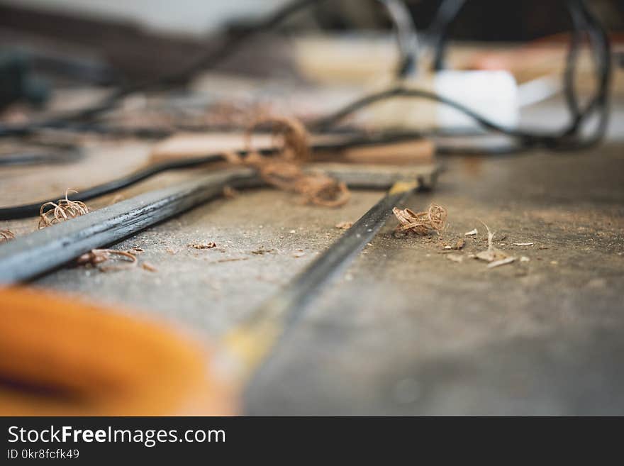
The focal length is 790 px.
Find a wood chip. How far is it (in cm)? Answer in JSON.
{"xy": [420, 220], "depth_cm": 35.1}
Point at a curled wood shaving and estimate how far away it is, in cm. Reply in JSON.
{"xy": [293, 164], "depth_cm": 44.3}
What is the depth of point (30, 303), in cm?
26.4
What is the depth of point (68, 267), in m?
0.312
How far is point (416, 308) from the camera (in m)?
0.288
